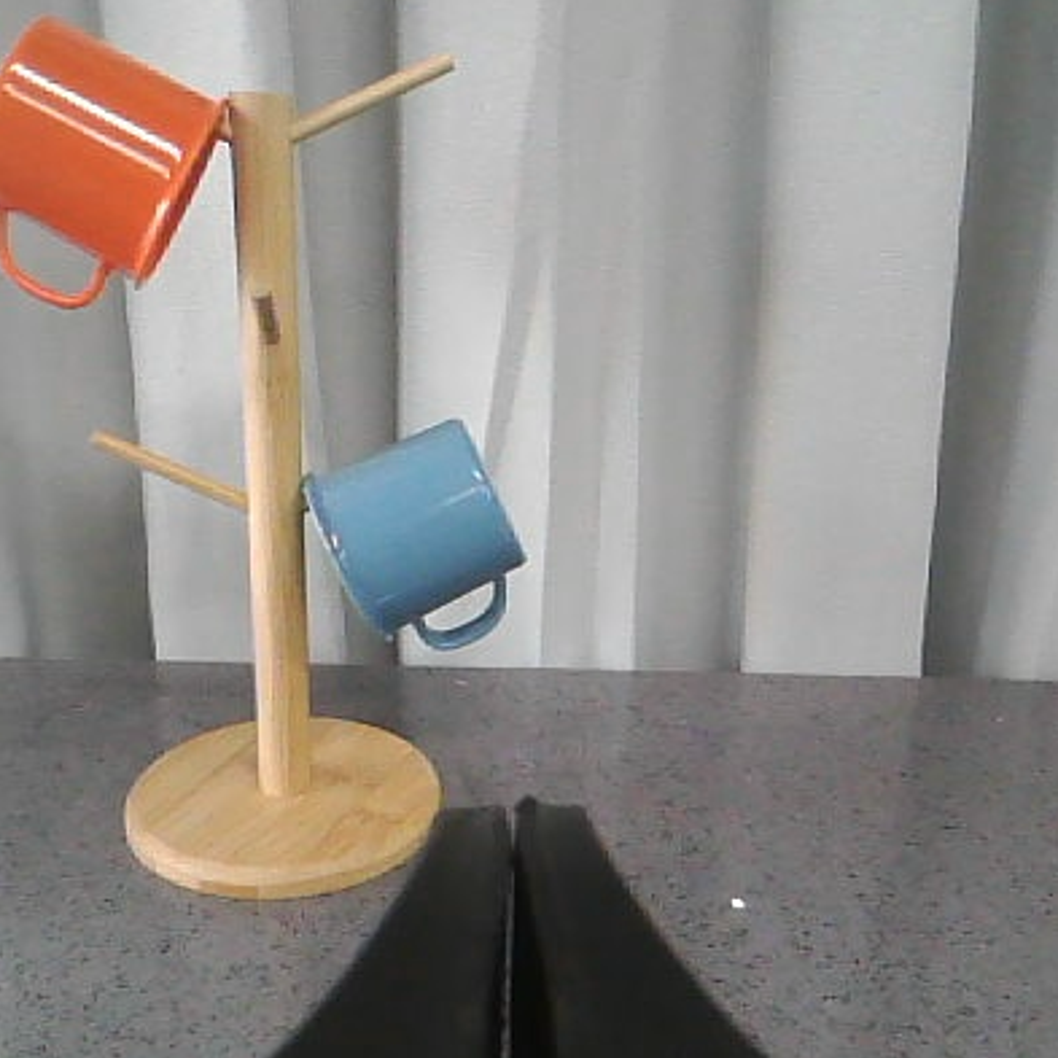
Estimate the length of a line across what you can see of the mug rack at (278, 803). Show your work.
Actual span ≈ 29.3 cm
Opposite edges: (262, 898), (274, 93)
Span in the image = √((274 - 262)² + (898 - 93)²) = 805 px
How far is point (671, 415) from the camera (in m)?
0.671
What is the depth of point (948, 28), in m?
0.580
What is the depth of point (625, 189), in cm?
62.2
